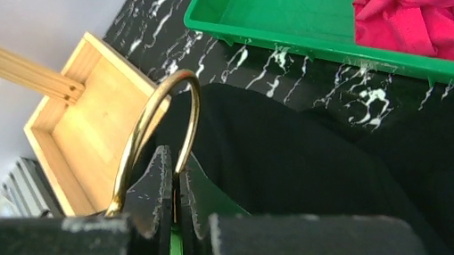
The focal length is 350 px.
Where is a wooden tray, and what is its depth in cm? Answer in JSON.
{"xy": [77, 140], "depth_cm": 65.5}
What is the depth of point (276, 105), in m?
0.352
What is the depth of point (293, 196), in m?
0.312
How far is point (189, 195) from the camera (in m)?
0.091
